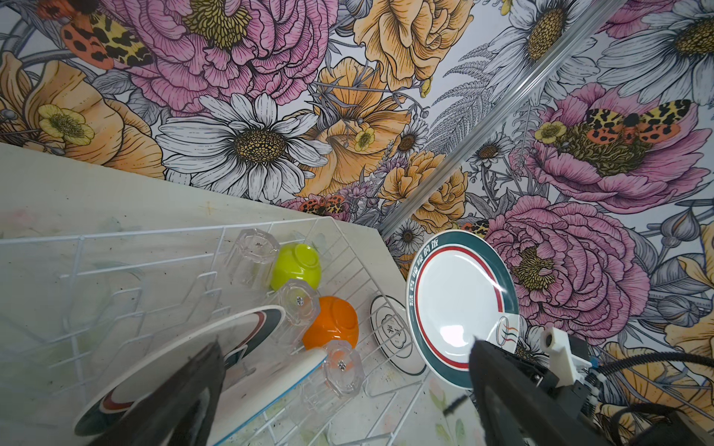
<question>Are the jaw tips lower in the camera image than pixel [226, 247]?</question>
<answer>Yes.</answer>
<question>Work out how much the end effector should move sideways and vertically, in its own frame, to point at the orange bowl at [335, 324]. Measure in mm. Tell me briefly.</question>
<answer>You'd move 16 mm to the left and 247 mm down.</answer>
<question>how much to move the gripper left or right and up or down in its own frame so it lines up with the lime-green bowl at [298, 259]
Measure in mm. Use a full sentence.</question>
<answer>The gripper should go 84 mm to the left and 180 mm down.</answer>
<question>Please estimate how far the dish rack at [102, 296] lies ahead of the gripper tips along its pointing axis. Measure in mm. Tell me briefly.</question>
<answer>179 mm more.</answer>
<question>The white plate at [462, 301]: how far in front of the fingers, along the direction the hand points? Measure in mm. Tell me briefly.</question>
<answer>224 mm along the approach axis.</answer>
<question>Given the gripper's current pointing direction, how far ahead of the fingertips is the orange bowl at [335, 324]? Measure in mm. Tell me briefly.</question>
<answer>Close to 232 mm.</answer>
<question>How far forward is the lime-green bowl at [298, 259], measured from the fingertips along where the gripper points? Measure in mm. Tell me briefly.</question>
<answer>309 mm in the pointing direction.</answer>
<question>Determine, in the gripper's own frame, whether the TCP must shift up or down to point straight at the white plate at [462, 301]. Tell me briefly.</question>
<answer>The gripper should go down.</answer>
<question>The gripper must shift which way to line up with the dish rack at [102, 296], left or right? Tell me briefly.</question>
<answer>For the dish rack at [102, 296], it's left.</answer>
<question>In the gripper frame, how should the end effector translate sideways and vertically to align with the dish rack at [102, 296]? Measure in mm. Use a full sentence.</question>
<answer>It's 303 mm to the left and 138 mm down in the gripper's frame.</answer>
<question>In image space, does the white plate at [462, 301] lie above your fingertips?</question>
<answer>Yes.</answer>
